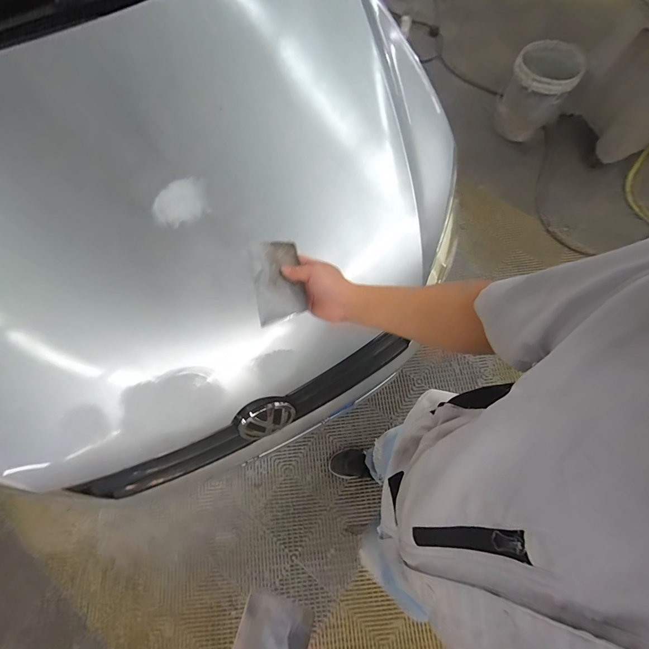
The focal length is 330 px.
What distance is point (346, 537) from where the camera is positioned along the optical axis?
1218 mm

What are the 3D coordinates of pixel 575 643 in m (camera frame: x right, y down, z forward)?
(0.133, 0.169, 0.175)

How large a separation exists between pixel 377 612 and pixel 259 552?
460 mm

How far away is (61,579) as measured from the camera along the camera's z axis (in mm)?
1209

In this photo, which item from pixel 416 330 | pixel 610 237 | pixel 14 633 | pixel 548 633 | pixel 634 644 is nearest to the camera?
pixel 634 644

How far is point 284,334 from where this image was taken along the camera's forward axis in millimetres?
659

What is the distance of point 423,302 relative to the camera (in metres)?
0.422

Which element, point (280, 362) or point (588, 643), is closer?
point (588, 643)

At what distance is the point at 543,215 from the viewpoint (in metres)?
1.612

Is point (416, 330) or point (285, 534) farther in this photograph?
point (285, 534)

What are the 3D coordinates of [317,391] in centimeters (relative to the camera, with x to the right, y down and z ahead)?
(-1.7, 15.9, 78.6)

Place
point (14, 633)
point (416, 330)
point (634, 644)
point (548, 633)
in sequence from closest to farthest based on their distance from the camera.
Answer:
1. point (634, 644)
2. point (548, 633)
3. point (416, 330)
4. point (14, 633)

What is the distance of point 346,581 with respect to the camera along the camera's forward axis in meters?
1.180

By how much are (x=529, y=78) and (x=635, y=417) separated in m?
1.976

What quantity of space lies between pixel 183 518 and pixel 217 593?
0.287 m

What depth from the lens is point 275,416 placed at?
0.742 metres

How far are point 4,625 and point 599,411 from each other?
1.904 metres

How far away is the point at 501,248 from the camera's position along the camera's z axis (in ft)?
5.133

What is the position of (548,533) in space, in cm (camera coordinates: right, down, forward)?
(13.8, 12.8, 20.2)

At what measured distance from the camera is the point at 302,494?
1283 millimetres

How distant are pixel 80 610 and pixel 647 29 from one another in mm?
2905

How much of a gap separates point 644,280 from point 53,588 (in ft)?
6.059

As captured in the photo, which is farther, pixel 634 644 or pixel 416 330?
pixel 416 330
